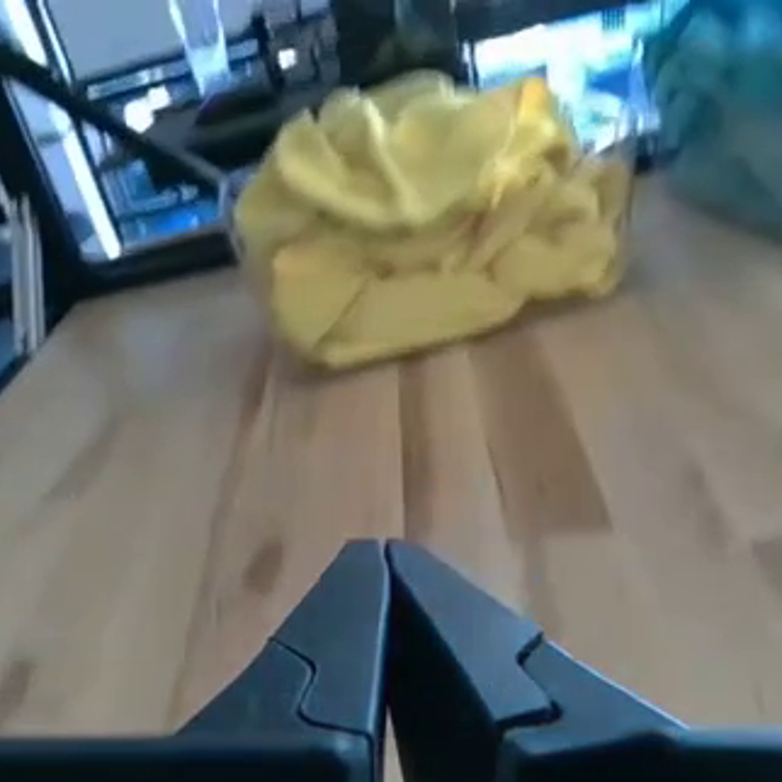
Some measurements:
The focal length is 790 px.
(1) Can I get the width of the yellow towel?
(A) 159 millimetres
(B) 232 millimetres
(C) 74 millimetres
(D) 109 millimetres
Solution: B
